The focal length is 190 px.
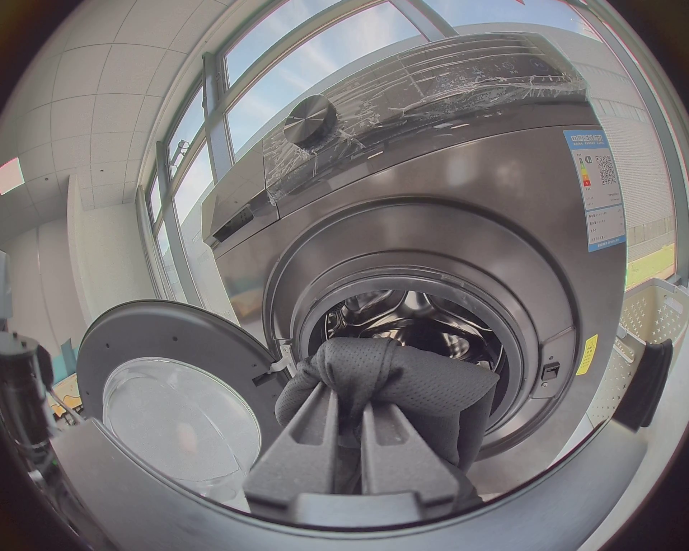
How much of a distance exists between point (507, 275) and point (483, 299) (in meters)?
0.031

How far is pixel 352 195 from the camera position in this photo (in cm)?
16.9

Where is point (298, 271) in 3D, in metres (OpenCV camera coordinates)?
(-0.059, -0.005, 0.235)

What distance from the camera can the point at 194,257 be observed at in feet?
5.669

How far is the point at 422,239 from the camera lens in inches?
6.39

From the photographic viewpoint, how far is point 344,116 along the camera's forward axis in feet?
0.473

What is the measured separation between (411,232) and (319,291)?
0.423 feet

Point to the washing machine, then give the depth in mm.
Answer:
(444,215), 145 mm

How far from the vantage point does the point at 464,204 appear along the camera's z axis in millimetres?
133

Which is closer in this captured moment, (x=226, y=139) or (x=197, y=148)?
(x=226, y=139)

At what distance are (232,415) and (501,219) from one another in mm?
435

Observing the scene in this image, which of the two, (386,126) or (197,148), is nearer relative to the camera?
(386,126)

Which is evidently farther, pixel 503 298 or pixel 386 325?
pixel 386 325

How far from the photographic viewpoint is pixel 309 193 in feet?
0.611

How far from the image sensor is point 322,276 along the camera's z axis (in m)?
0.224

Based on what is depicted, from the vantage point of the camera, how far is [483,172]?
0.117 meters

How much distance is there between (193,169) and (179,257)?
1.063 metres

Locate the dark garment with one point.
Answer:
[402, 373]

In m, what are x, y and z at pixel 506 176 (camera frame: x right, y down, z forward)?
(0.129, -0.079, 0.109)
